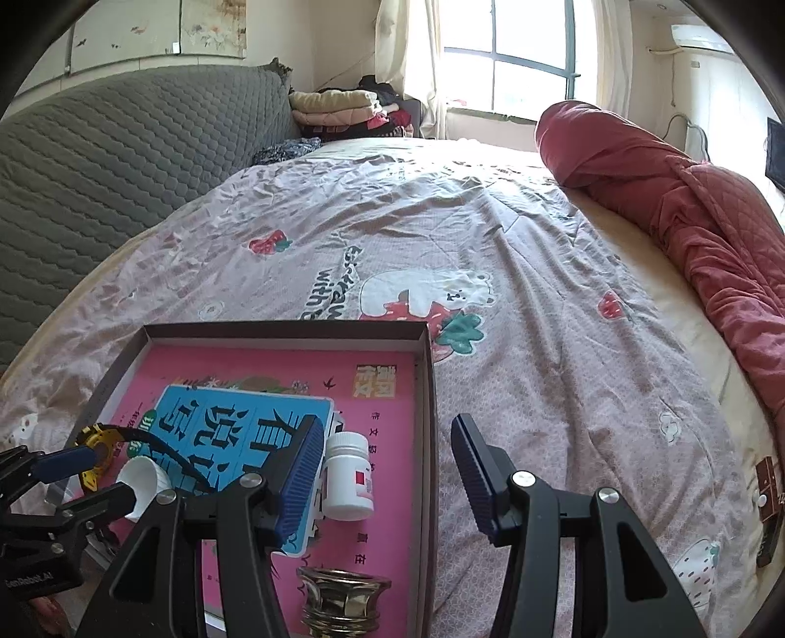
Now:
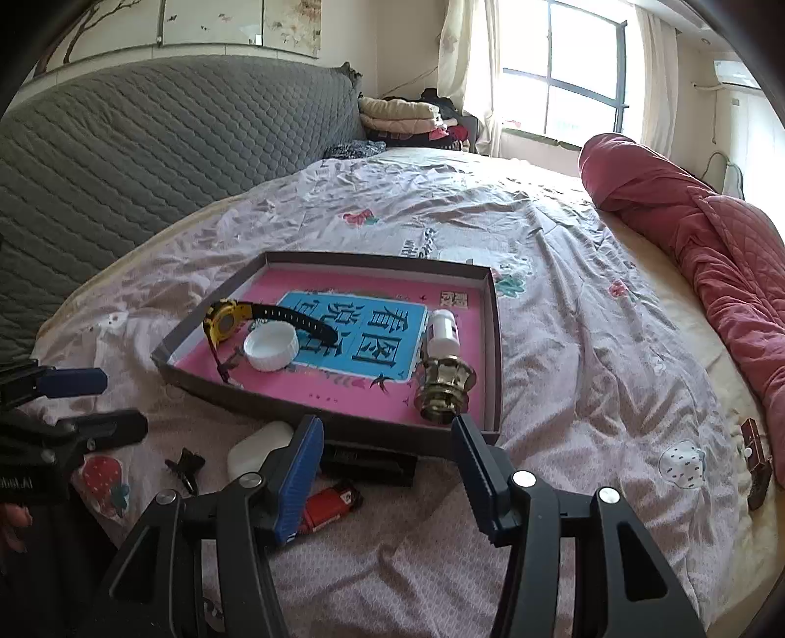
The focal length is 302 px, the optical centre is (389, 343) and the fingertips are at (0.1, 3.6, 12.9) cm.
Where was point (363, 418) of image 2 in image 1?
out of view
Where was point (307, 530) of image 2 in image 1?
out of view
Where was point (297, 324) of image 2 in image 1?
[168, 453]
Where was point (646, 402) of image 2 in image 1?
[656, 498]
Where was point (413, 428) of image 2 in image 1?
out of view
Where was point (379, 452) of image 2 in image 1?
out of view
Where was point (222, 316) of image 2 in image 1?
[92, 446]
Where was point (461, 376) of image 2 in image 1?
[361, 598]
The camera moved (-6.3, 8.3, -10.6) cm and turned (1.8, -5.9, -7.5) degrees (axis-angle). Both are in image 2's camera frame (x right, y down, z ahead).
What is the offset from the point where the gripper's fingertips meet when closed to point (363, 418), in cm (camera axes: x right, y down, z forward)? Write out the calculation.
Match in image 1: out of view, so can't triangulate
Depth: about 17.5 cm
Right of the camera = (x - centre x) * depth / focal length = (363 - 389) * 17.5 / 302 = -1.5 cm
Down from the camera = (y - centre y) * depth / focal length = (418 - 343) * 17.5 / 302 = 4.3 cm
Offset = (right, down, depth) - fingertips = (-1.5, 4.3, 17.5) - (0.1, 3.6, 12.9) = (-1.6, 0.7, 4.6) cm
Between the fingers? no
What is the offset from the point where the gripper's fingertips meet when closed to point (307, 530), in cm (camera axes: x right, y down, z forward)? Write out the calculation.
Match in image 1: out of view, so can't triangulate
Depth: about 15.0 cm
Right of the camera: about -4.9 cm
Down from the camera: about 11.1 cm
Offset = (right, down, depth) - fingertips = (-4.9, 11.1, 15.0) - (0.1, 3.6, 12.9) = (-5.0, 7.5, 2.1) cm
Between the fingers? no
